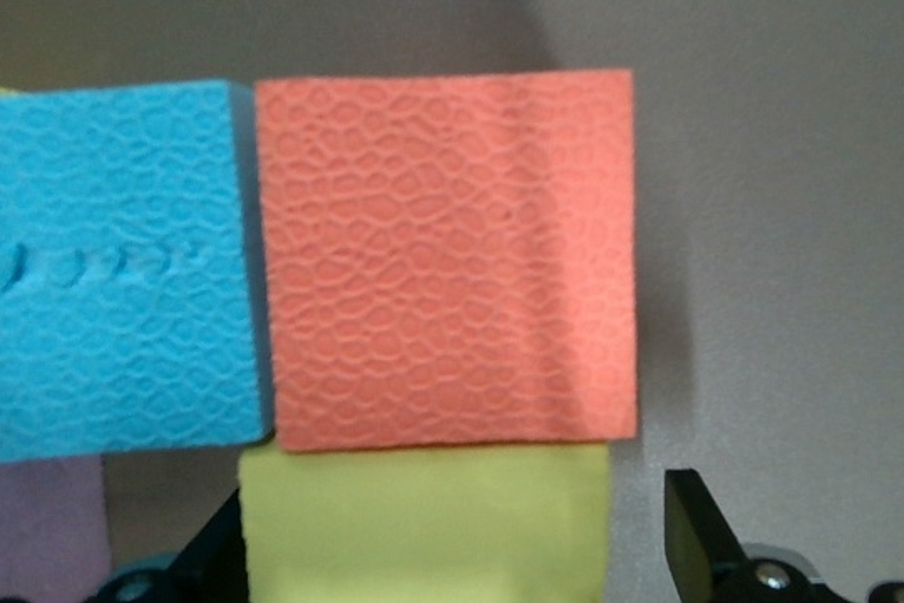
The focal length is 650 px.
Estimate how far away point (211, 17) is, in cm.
16.1
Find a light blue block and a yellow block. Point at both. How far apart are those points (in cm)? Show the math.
Light blue block: pixel (113, 275), depth ≈ 10.1 cm
Yellow block: pixel (422, 535), depth ≈ 10.7 cm
Offset across the image ≈ 6.5 cm
Depth offset = 10.7 - 10.1 = 0.6 cm
Total distance = sqrt(offset across the image^2 + depth offset^2) = sqrt(6.5^2 + 0.6^2) = 6.5 cm
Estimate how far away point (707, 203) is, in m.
0.167
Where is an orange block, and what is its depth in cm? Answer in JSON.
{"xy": [447, 258], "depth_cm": 10.3}
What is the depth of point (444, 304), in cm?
10.3
